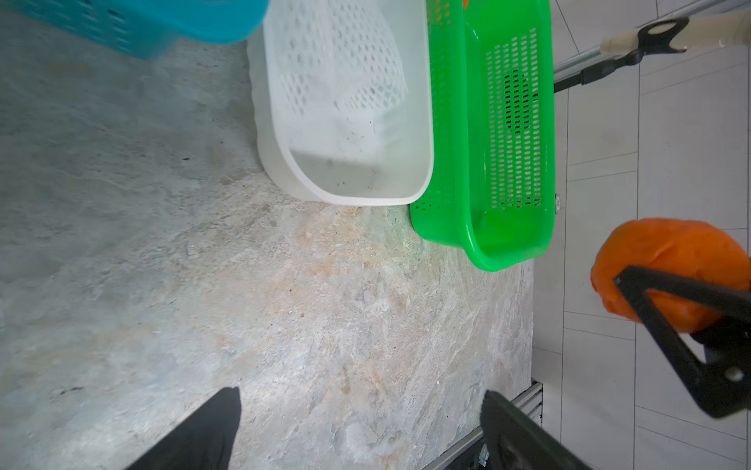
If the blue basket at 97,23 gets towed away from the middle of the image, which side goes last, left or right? right
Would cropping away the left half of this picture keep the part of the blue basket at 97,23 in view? no
